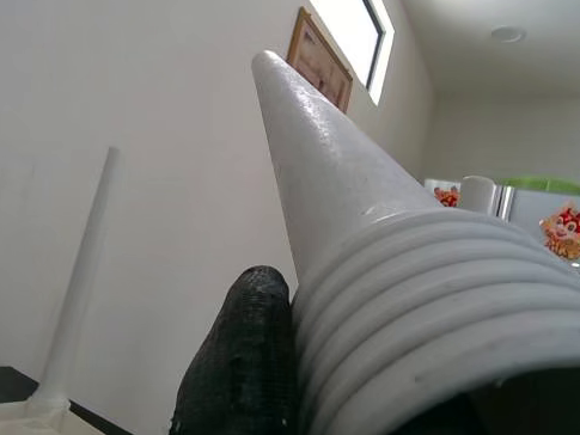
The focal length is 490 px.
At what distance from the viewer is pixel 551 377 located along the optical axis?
0.076m

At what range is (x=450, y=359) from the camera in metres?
0.066

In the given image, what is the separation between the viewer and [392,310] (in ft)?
0.211

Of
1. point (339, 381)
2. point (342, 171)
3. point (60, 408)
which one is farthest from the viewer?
point (60, 408)

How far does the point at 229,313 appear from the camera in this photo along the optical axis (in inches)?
2.71

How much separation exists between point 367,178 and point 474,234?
0.024 metres

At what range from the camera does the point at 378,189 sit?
83 mm

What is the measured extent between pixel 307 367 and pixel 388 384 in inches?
0.43

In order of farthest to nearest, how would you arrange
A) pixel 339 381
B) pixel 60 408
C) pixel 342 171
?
pixel 60 408 → pixel 342 171 → pixel 339 381

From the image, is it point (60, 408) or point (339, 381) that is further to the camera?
point (60, 408)

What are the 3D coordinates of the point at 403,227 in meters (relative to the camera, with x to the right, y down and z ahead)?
(0.016, 0.001, 0.069)

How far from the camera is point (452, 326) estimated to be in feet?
0.221

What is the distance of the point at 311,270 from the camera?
0.244 feet

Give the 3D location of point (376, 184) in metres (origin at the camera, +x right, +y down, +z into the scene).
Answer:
(0.015, -0.006, 0.084)

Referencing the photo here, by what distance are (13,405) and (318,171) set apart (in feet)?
1.968

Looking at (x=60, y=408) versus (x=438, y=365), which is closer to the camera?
(x=438, y=365)

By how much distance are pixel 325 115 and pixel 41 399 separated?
61.5cm

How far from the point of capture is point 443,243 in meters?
0.067

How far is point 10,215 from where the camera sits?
2.508 feet

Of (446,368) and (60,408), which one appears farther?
(60,408)

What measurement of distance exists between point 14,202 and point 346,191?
0.825 m

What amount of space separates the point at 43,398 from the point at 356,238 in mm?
638

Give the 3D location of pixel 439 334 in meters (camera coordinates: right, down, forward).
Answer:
(0.020, 0.016, 0.067)
